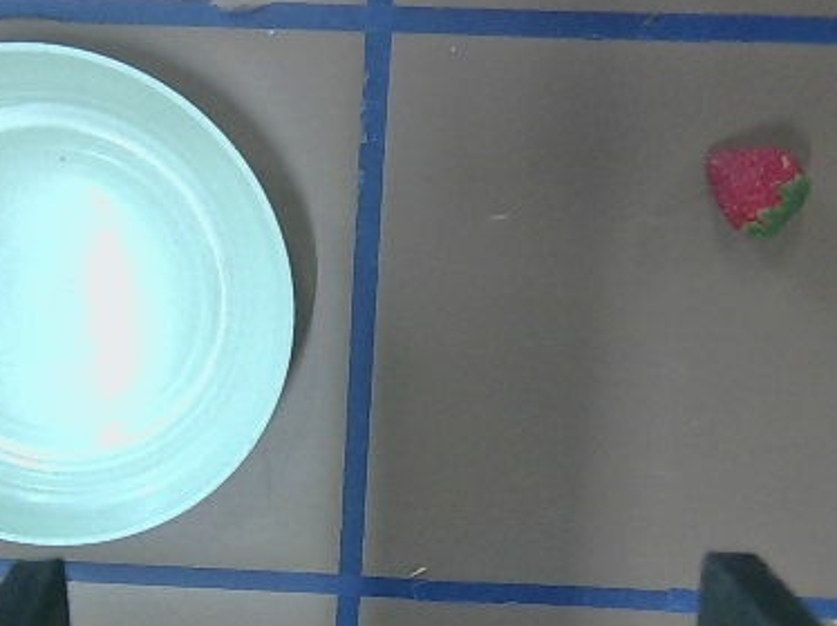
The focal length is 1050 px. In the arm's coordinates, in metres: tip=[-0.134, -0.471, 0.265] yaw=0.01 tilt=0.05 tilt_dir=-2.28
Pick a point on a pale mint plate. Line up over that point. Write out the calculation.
Pale mint plate: pixel (43, 293)
Where the gripper would land: (371, 264)
Offset right in the picture ≈ -0.130 m
Offset up in the picture ≈ -0.010 m
Picture right, in the arm's axes = (cos(yaw), sin(yaw)) = (cos(0.01), sin(0.01)) = (1.000, 0.010)
Picture up, in the arm's axes = (-sin(yaw), cos(yaw)) = (-0.010, 1.000)
Move = offset right · picture right + offset up · picture up = -0.130 · (1.000, 0.010) + (-0.010) · (-0.010, 1.000) = (-0.130, -0.011) m
New position = tip + move = (-0.134, -0.471) + (-0.130, -0.011) = (-0.264, -0.482) m
Distance to move = √((-0.130)² + (-0.011)²) = 0.130 m
Lined up before moving (within 0.02 m)? 0.130 ≥ 0.02, so no
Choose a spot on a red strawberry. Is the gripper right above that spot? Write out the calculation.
Red strawberry: pixel (759, 182)
Where the gripper would land: (371, 264)
Offset right in the picture ≈ 0.137 m
Offset up in the picture ≈ 0.034 m
Picture right, in the arm's axes = (cos(yaw), sin(yaw)) = (cos(0.01), sin(0.01)) = (1.000, 0.010)
Picture up, in the arm's axes = (-sin(yaw), cos(yaw)) = (-0.010, 1.000)
Move = offset right · picture right + offset up · picture up = 0.137 · (1.000, 0.010) + 0.034 · (-0.010, 1.000) = (0.137, 0.035) m
New position = tip + move = (-0.134, -0.471) + (0.137, 0.035) = (0.003, -0.436) m
Distance to move = √(0.137² + 0.035²) = 0.141 m
Lined up (within 0.02 m)? 0.141 ≥ 0.02, so no
